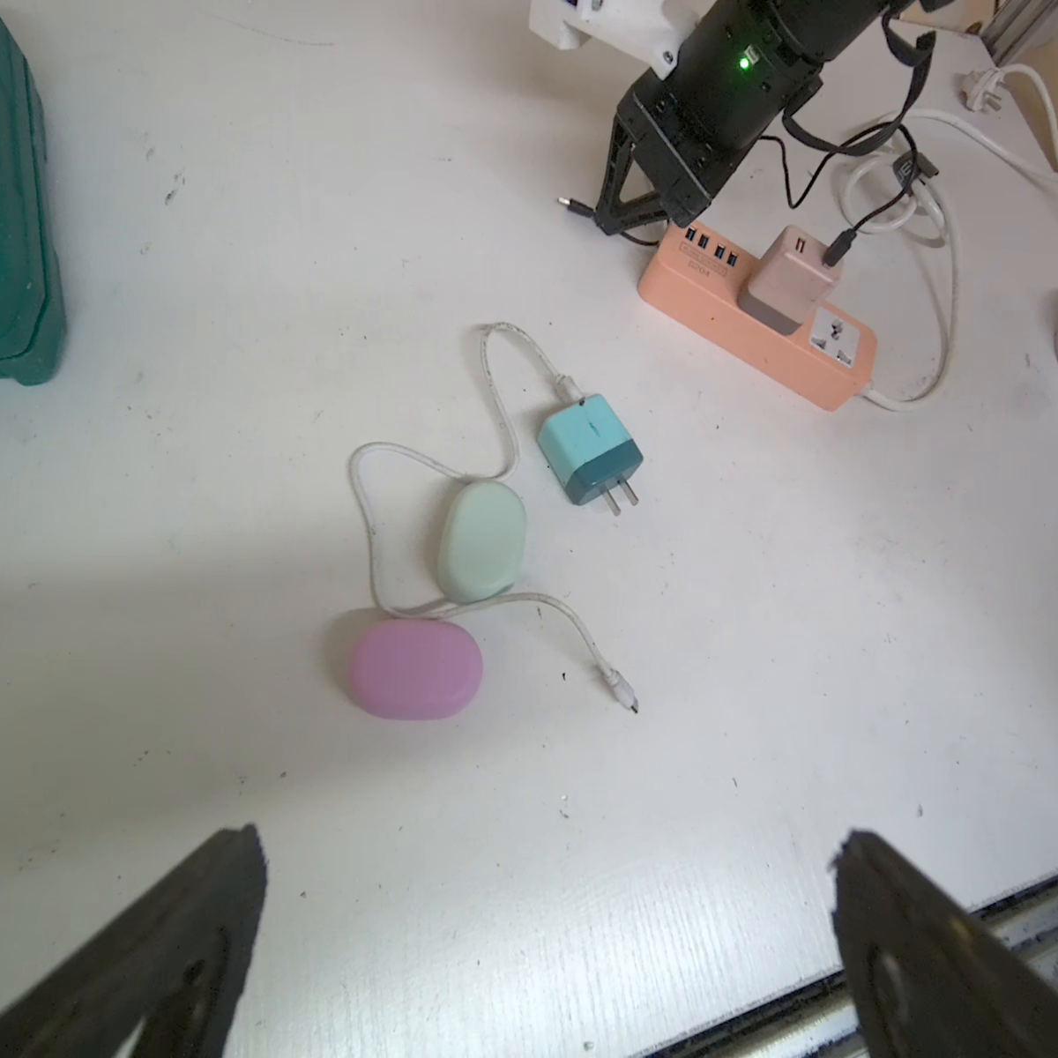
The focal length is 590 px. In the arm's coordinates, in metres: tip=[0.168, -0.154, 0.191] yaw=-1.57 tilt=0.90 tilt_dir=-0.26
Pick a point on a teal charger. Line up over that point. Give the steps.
Teal charger: at (589, 448)
Going straight down, the gripper lands at: (420, 813)
Gap right in the picture ~ 0.072 m
Gap up in the picture ~ 0.163 m
Picture right, in the arm's axes = (cos(yaw), sin(yaw)) = (cos(-1.57), sin(-1.57)) = (0.001, -1.000)
Picture up, in the arm's axes = (-sin(yaw), cos(yaw)) = (1.000, 0.001)
Move = gap right * picture right + gap up * picture up = 0.072 * (0.001, -1.000) + 0.163 * (1.000, 0.001) = (0.163, -0.072) m
Target = tip + move = (0.168, -0.154) + (0.163, -0.072) = (0.331, -0.226) m
Length of the move = sqrt(0.163**2 + (-0.072)**2) = 0.178 m
Lined up before the move (within 0.02 m)? 0.178 >= 0.02, so no
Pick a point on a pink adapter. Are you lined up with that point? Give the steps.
Pink adapter: at (790, 280)
Going straight down, the gripper lands at: (420, 813)
Gap right in the picture ~ 0.178 m
Gap up in the picture ~ 0.256 m
Picture right, in the arm's axes = (cos(yaw), sin(yaw)) = (cos(-1.57), sin(-1.57)) = (0.001, -1.000)
Picture up, in the arm's axes = (-sin(yaw), cos(yaw)) = (1.000, 0.001)
Move = gap right * picture right + gap up * picture up = 0.178 * (0.001, -1.000) + 0.256 * (1.000, 0.001) = (0.256, -0.178) m
Target = tip + move = (0.168, -0.154) + (0.256, -0.178) = (0.424, -0.332) m
Length of the move = sqrt(0.256**2 + (-0.178)**2) = 0.312 m
Lined up (within 0.02 m)? 0.312 >= 0.02, so no
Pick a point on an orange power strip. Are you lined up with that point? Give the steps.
Orange power strip: at (711, 308)
Going straight down, the gripper lands at: (420, 813)
Gap right in the picture ~ 0.157 m
Gap up in the picture ~ 0.270 m
Picture right, in the arm's axes = (cos(yaw), sin(yaw)) = (cos(-1.57), sin(-1.57)) = (0.001, -1.000)
Picture up, in the arm's axes = (-sin(yaw), cos(yaw)) = (1.000, 0.001)
Move = gap right * picture right + gap up * picture up = 0.157 * (0.001, -1.000) + 0.270 * (1.000, 0.001) = (0.270, -0.157) m
Target = tip + move = (0.168, -0.154) + (0.270, -0.157) = (0.438, -0.311) m
Length of the move = sqrt(0.270**2 + (-0.157)**2) = 0.312 m
Lined up (within 0.02 m)? 0.312 >= 0.02, so no
